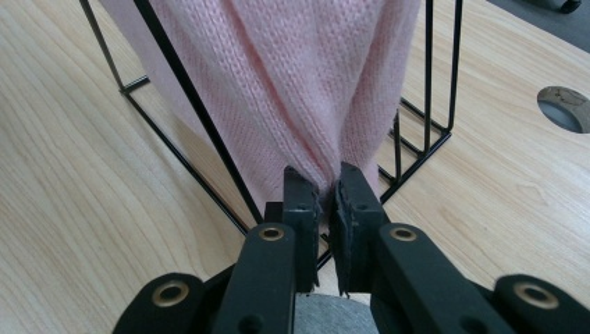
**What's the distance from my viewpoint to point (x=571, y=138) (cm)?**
approximately 23.0 cm

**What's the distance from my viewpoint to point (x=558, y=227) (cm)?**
approximately 19.4 cm

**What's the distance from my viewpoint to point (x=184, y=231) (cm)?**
approximately 18.0 cm

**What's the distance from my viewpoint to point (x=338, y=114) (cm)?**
approximately 9.2 cm

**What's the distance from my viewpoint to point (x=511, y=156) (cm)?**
approximately 21.9 cm

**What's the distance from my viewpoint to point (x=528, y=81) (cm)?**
approximately 25.9 cm

